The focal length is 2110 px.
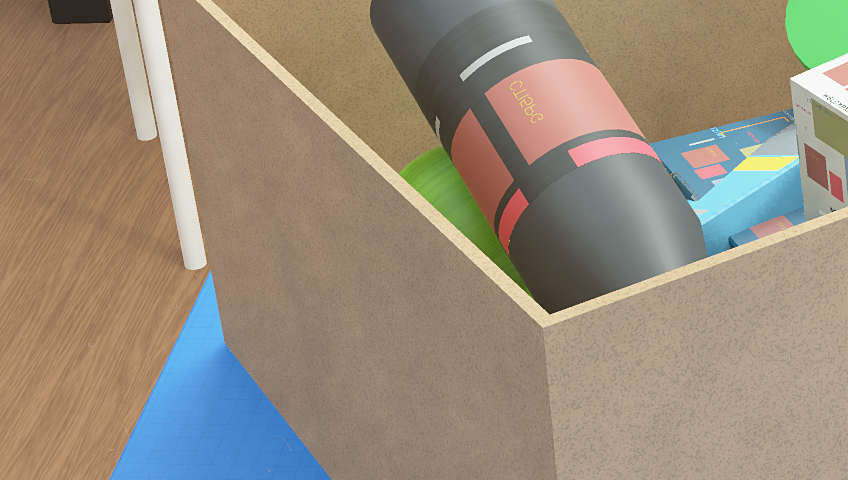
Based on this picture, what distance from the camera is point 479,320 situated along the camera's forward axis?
0.58m

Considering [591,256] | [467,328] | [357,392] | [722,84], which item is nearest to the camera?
[467,328]

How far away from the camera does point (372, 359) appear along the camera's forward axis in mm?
683

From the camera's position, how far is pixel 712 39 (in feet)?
2.96

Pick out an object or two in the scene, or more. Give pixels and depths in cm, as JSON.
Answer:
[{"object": "bottle", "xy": [541, 145], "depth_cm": 68.9}]

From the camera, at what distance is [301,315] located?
0.74 meters

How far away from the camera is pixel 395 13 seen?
74.3 cm

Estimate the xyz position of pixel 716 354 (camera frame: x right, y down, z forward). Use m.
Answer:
(0.079, 0.031, 0.569)

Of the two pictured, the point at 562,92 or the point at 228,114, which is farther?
the point at 228,114

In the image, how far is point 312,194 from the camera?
0.69 metres

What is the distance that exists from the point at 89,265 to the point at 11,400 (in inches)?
11.61

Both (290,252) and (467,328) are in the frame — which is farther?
(290,252)

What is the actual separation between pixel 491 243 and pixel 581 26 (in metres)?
0.16

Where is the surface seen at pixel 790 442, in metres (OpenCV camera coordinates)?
(0.103, 0.057, 0.596)

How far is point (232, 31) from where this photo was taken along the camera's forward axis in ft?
2.35

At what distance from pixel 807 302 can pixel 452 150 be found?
0.590 ft

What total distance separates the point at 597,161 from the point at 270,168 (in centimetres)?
11.6

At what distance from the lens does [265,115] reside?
70.7cm
